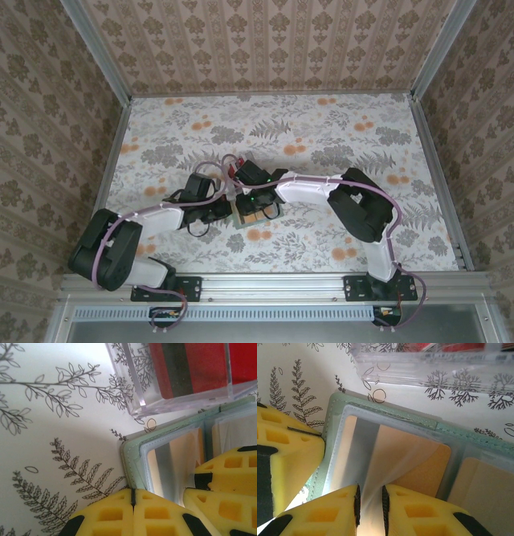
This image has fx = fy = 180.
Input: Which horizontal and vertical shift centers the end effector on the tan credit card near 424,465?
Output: That's 1 in right and 1 in up.
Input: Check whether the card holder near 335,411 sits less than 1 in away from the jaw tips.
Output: No
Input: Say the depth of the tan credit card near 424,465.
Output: Roughly 3 in.
